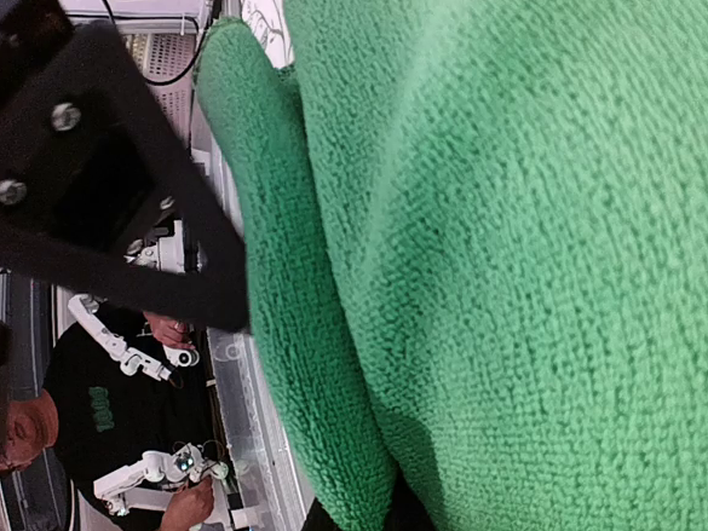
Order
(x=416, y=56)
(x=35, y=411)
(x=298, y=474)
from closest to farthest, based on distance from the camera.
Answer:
(x=416, y=56)
(x=298, y=474)
(x=35, y=411)

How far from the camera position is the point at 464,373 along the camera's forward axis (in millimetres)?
64

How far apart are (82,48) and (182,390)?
0.99 metres

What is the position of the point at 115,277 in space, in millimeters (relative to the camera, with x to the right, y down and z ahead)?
(-51, 3, 79)

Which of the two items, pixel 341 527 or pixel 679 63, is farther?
pixel 341 527

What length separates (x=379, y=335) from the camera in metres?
0.07

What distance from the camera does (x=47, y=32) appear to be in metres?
0.07

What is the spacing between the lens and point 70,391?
873 mm

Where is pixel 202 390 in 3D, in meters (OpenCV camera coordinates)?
(-0.374, 0.306, 0.940)

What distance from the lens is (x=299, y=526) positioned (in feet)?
0.72

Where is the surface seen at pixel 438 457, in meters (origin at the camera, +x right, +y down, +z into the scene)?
(0.015, 0.035, 0.068)

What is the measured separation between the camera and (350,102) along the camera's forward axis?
0.07m

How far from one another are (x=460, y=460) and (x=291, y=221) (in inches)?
2.12

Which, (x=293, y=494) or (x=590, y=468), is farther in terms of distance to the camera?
(x=293, y=494)

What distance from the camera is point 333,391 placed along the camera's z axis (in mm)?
73

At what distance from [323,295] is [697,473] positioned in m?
0.07

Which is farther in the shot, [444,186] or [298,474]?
[298,474]

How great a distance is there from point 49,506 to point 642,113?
344.3cm

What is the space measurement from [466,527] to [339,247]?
0.190 ft

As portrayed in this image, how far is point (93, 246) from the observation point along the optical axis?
0.08 metres

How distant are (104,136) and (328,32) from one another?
0.05m

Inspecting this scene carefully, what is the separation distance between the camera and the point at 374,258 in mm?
71

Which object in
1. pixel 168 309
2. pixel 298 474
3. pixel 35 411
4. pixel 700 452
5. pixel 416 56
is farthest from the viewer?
pixel 35 411
